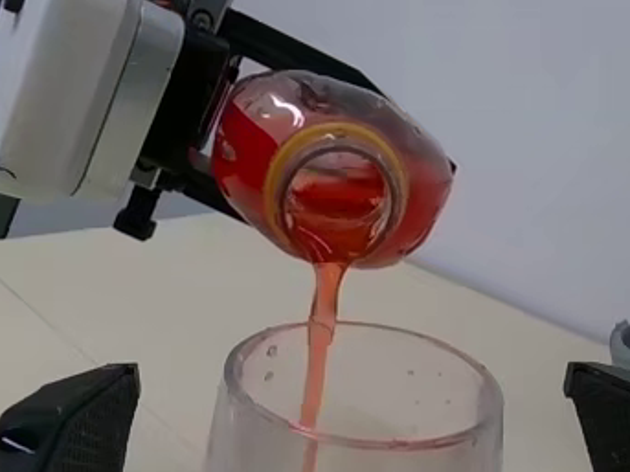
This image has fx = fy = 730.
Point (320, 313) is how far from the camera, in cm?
Depth: 16.7 centimetres.

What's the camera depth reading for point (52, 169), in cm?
The depth is 15.4 centimetres.

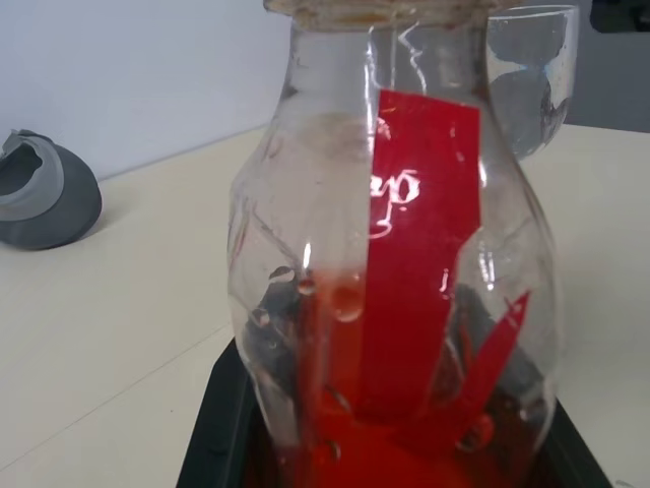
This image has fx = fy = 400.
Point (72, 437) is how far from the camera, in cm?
Depth: 22.2 centimetres.

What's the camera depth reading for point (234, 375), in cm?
The depth is 6.6 centimetres.

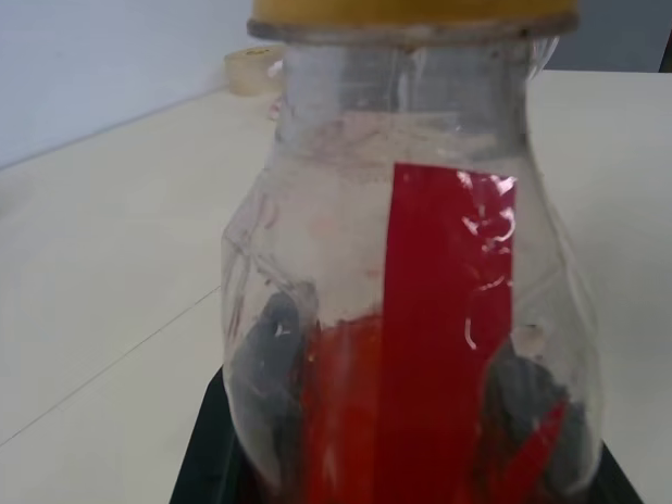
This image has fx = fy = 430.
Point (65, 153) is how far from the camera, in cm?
Depth: 53.6 centimetres.

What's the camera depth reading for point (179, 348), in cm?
The depth is 22.1 centimetres.

